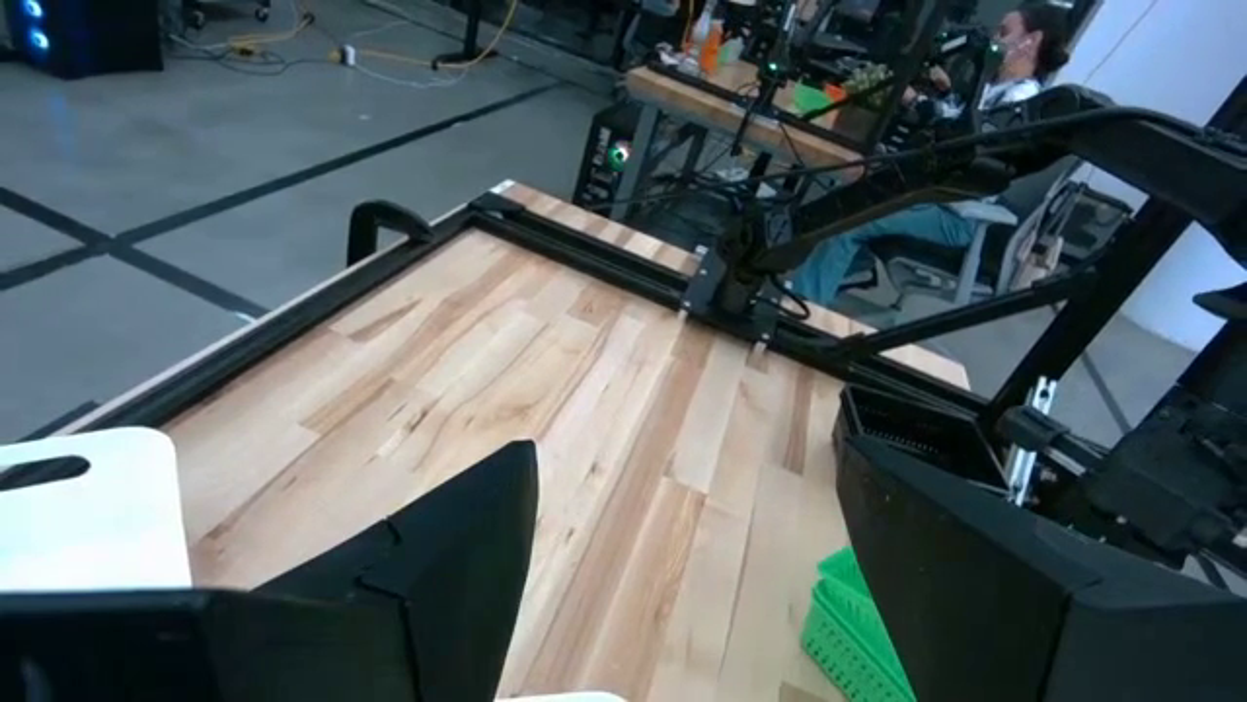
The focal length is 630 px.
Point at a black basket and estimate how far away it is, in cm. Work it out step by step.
Pixel: (932, 435)
Endpoints: (838, 419), (991, 451)
Span in the image = √((991 − 838)² + (451 − 419)²) = 156 px
True span ≈ 17.0 cm
Distance = focal length × true span / span in the image = 630 × 17.0 / 156 = 68.7 cm
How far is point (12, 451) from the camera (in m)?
0.356
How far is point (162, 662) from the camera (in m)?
0.036
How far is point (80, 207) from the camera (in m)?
2.026
